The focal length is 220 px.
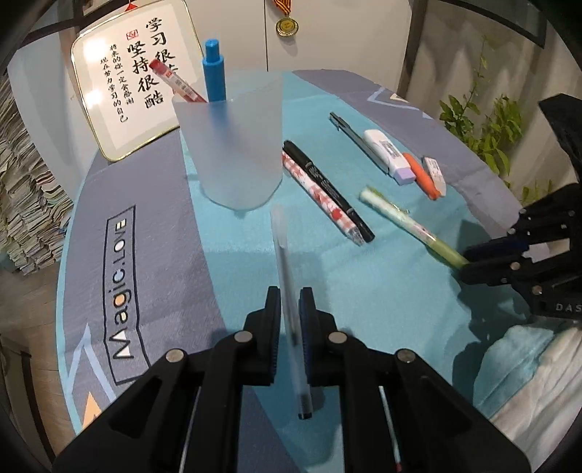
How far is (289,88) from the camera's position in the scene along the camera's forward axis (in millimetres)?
334

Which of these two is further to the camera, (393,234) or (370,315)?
(393,234)

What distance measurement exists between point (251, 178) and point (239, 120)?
0.158 feet

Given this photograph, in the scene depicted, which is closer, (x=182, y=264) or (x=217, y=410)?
(x=217, y=410)

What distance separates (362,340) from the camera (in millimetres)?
122

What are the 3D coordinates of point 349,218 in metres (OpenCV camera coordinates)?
(0.043, -0.015, 0.164)

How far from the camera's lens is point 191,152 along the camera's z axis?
0.471ft

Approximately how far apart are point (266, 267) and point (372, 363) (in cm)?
10.0

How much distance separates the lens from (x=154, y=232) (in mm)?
166

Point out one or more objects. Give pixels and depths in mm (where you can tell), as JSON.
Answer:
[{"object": "red pen", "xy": [178, 82], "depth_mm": 110}, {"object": "clear frosted pen", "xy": [282, 255]}, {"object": "plant", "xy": [497, 129]}, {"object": "frosted cup", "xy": [232, 146], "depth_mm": 126}, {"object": "blue marker", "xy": [214, 71], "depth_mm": 77}, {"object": "white eraser", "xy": [434, 172], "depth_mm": 197}]

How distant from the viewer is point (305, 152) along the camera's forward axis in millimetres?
221

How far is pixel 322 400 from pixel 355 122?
1.000 feet

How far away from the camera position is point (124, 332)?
116mm

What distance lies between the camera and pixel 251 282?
14.3 cm

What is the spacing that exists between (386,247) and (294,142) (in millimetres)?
151

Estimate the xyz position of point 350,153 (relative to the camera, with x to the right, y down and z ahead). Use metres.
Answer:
(0.063, -0.090, 0.222)

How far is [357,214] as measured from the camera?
16.9 centimetres

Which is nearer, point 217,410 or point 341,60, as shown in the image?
point 217,410
